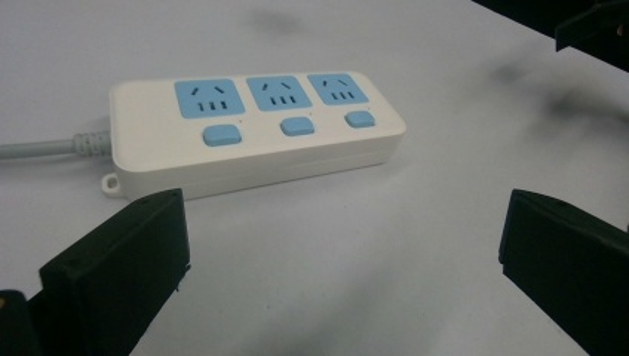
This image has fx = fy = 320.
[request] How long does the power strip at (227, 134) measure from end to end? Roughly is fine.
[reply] 162 mm
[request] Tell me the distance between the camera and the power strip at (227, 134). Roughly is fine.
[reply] 165 mm
